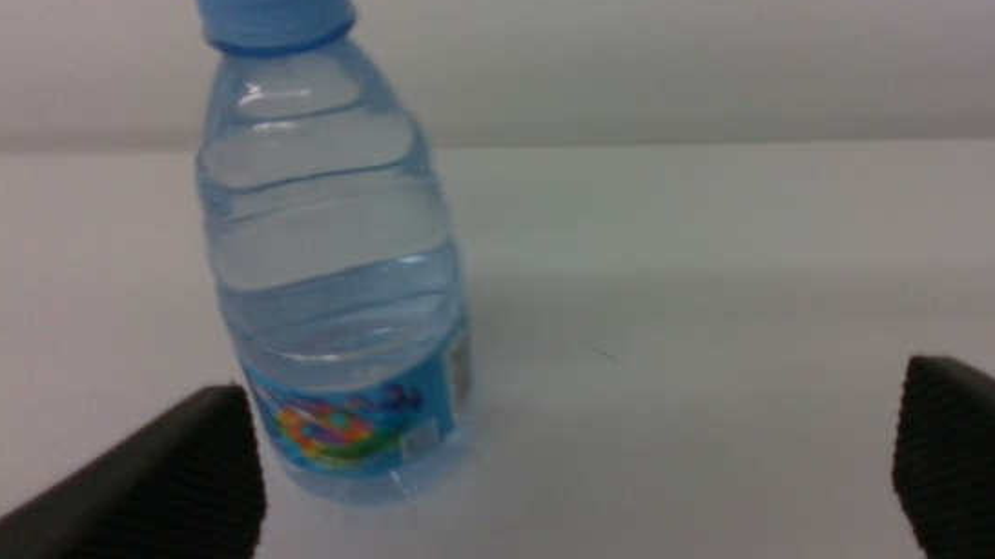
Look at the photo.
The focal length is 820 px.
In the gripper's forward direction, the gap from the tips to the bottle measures 75 millimetres.
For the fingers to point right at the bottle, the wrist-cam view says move up.
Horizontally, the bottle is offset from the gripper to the left.
